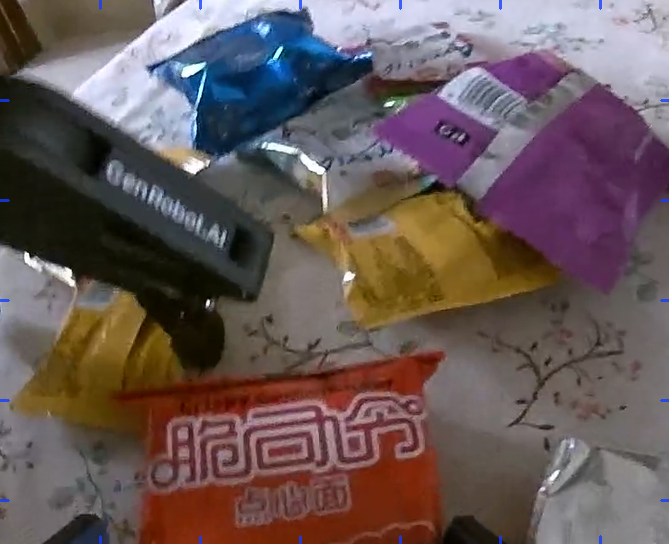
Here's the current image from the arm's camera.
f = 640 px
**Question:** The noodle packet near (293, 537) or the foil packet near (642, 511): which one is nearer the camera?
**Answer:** noodle packet

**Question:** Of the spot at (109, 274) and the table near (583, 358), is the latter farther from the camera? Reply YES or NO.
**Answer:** YES

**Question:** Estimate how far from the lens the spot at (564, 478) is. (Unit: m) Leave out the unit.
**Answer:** 0.143

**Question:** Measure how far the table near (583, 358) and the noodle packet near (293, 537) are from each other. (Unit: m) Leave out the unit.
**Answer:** 0.124

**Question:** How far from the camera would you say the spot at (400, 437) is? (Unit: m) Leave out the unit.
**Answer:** 0.124

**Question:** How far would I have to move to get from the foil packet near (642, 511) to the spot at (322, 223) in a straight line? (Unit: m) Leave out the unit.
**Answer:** 0.160

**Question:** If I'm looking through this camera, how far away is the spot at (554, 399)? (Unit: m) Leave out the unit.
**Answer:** 0.187

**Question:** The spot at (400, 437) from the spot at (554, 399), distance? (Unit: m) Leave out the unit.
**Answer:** 0.084

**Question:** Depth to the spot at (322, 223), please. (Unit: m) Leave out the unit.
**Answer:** 0.251

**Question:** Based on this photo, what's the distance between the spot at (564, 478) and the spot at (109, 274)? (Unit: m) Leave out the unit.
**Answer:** 0.122

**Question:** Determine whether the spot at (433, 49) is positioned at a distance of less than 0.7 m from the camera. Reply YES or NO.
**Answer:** YES

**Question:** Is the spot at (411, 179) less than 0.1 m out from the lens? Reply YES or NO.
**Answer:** NO

